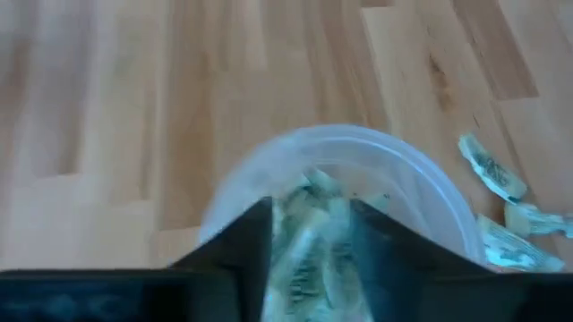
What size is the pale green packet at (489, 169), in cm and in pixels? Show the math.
Physical size ≈ 5.6 cm
Opposite edges: (459, 141), (520, 198)
Size in pixels = √((520 − 459)² + (198 − 141)²) = 83 px
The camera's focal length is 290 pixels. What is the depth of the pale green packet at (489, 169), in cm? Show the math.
Depth = focal length × physical size / size in pixels = 290 × 5.6 / 83 = 19.6 cm
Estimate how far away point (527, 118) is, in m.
0.229
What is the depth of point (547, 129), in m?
0.227
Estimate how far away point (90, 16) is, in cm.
23.7
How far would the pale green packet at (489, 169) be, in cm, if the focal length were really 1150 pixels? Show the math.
Depth = focal length × physical size / size in pixels = 1150 × 5.6 / 83 = 77.6 cm
